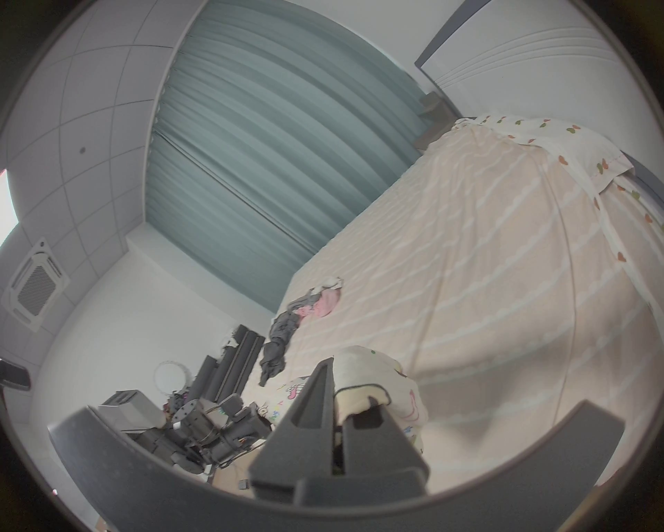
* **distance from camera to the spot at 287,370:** 75.1cm
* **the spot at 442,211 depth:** 49.2cm
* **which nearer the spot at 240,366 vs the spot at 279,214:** the spot at 279,214
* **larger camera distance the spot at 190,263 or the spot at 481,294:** the spot at 190,263
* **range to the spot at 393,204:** 91.5cm
